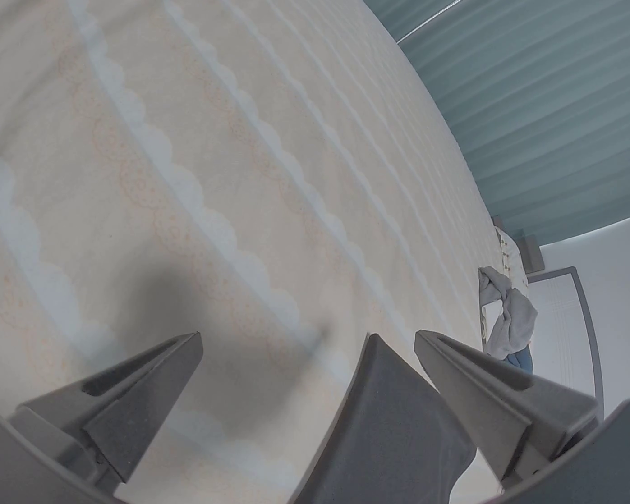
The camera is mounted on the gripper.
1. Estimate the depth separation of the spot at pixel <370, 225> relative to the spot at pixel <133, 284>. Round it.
13 centimetres.
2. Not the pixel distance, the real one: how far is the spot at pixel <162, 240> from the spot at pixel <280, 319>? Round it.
8 centimetres.
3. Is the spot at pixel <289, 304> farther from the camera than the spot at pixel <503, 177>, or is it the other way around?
The spot at pixel <503, 177>.
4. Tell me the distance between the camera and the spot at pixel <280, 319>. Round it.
13 centimetres.
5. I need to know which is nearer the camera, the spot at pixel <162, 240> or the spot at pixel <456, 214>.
The spot at pixel <162, 240>.
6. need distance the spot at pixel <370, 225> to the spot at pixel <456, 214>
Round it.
40 centimetres.
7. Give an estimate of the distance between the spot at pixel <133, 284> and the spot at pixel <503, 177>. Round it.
175 centimetres.
